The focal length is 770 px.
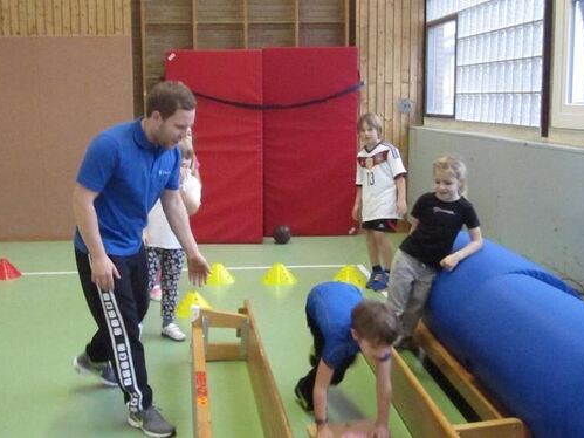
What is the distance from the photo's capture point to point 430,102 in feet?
28.1

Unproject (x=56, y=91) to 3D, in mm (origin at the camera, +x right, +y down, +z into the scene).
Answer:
(-2445, -1321, 7901)

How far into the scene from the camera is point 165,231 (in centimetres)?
459

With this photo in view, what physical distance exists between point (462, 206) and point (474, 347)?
0.87 meters

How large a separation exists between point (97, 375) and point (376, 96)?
5.47m

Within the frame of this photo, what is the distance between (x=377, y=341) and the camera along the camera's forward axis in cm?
285

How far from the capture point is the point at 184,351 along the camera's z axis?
4513mm

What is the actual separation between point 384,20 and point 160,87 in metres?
5.99

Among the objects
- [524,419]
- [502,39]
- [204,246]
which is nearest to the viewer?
[524,419]

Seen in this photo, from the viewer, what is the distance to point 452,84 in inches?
309

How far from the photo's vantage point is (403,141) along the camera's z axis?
344 inches

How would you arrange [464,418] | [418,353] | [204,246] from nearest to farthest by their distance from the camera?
[464,418], [418,353], [204,246]

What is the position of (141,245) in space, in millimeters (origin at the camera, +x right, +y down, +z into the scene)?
(-674, 118, 3413)

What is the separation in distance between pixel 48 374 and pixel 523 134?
392cm

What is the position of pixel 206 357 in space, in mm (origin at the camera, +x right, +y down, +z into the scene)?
(-483, 783, 4333)

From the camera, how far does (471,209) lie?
4092 millimetres

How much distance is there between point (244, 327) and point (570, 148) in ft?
7.71

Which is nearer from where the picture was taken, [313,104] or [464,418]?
[464,418]

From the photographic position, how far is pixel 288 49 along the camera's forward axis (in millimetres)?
7930

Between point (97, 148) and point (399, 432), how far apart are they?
1.83m

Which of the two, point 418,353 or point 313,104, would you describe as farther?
point 313,104

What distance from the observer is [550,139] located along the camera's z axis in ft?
18.1

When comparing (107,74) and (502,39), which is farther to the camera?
(107,74)
